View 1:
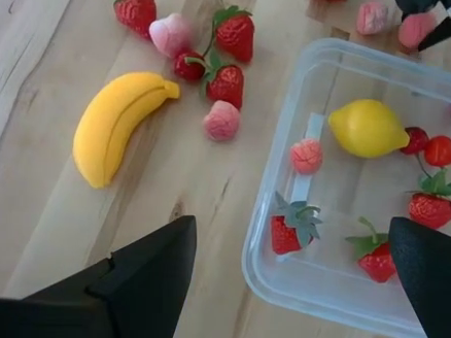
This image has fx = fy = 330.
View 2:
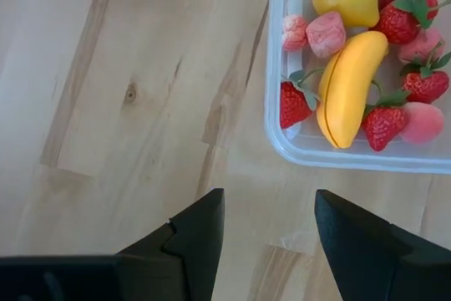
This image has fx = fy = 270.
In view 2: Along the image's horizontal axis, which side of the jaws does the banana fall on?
right
